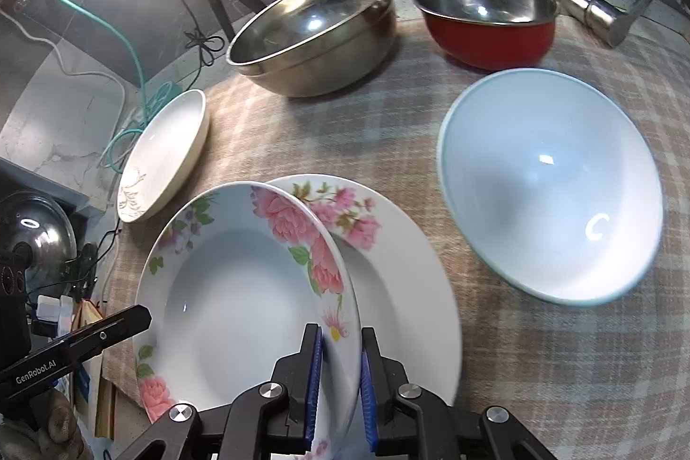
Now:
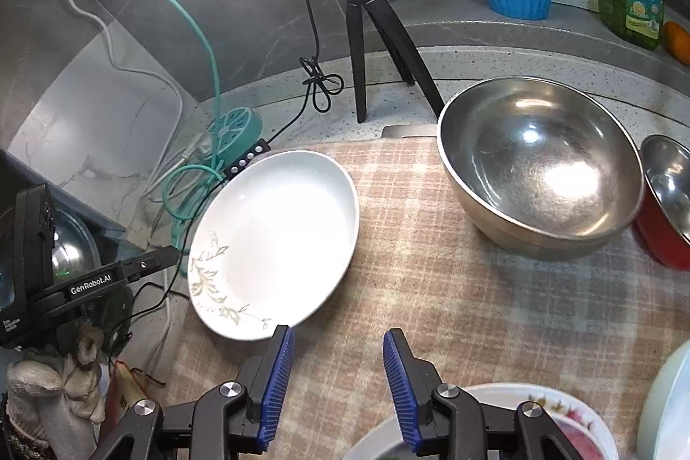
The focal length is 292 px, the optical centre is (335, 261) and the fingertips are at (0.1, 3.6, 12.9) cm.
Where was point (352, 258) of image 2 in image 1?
[209, 148]
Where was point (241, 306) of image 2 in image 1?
[148, 206]
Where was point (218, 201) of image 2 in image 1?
[138, 145]
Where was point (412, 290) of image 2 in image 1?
[238, 151]
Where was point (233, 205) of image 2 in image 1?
[148, 144]
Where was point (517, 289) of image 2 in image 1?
[311, 125]
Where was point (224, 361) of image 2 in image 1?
[140, 253]
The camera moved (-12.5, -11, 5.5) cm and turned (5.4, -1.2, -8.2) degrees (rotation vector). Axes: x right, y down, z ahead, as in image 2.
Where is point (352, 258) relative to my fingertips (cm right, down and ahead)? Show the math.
Same point in image 1: (209, 148)
Lens distortion: too large to triangulate
Estimated depth ≈ 23.4 cm
Right of the camera = (x - centre x) * depth / focal length = (352 - 335) * 23.4 / 292 = 1.4 cm
Down from the camera = (y - centre y) * depth / focal length = (258 - 261) * 23.4 / 292 = -0.2 cm
From the fingertips = (right, down, depth) - fingertips = (1.4, -0.2, 23.4) - (0.1, 3.6, 12.9) = (1.3, -3.8, 10.5) cm
Would the fingertips close on that exact spot? no
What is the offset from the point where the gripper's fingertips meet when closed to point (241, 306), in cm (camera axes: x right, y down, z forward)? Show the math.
Same point in image 1: (148, 206)
Lens distortion: too large to triangulate
Estimated depth ≈ 25.3 cm
Right of the camera ≈ -8.5 cm
Down from the camera ≈ 4.1 cm
From the fingertips = (right, down, depth) - fingertips = (-8.5, 4.1, 25.3) - (0.1, 3.6, 12.9) = (-8.6, 0.5, 12.4) cm
Would the fingertips close on that exact spot? no
